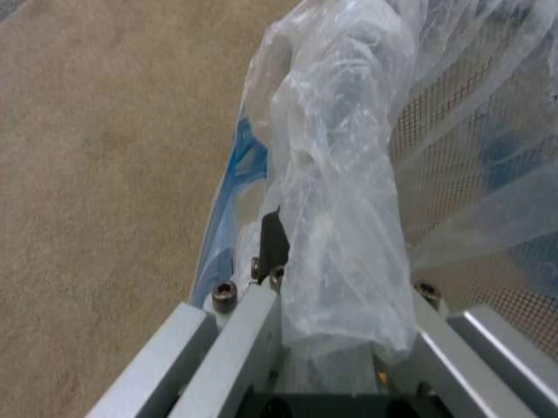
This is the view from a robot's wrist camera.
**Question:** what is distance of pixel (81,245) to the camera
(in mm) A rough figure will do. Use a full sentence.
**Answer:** Relative to the camera, pixel (81,245) sits at a depth of 409 millimetres.

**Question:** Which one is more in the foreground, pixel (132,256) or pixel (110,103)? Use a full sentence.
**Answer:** Between pixel (132,256) and pixel (110,103), the one that comes first in depth is pixel (132,256).

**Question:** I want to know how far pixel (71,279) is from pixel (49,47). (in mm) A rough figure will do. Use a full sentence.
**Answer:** The segment joining pixel (71,279) and pixel (49,47) has a length of 330 millimetres.

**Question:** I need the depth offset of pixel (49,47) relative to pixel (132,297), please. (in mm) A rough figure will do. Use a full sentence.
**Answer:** Measured from the camera, pixel (49,47) sits behind pixel (132,297) by 100 millimetres.

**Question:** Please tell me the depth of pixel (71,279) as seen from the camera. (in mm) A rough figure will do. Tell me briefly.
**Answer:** The z-distance from the camera to pixel (71,279) is 394 millimetres.

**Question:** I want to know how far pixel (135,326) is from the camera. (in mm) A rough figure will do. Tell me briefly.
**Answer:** Judging by eye, pixel (135,326) is 390 millimetres from the camera.

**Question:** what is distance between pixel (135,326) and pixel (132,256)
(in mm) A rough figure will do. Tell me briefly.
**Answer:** distance from pixel (135,326) to pixel (132,256) is roughly 77 millimetres

